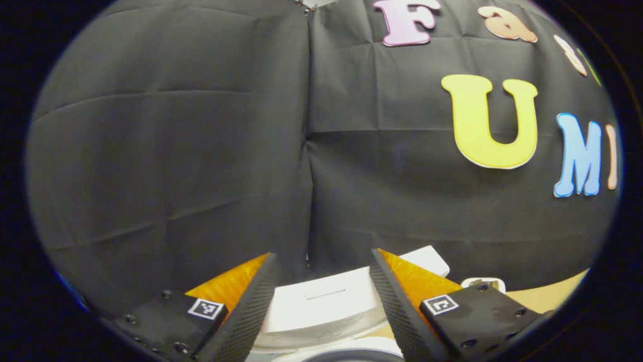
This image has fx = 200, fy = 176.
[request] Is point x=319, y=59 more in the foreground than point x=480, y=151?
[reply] Nope.
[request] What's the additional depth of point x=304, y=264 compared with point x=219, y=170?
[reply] 33.1 centimeters.
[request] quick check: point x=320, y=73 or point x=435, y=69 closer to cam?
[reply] Point x=435, y=69.
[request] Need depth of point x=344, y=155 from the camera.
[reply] 70.5 centimeters.
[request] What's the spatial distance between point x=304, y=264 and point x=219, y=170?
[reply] 63.2 centimeters.
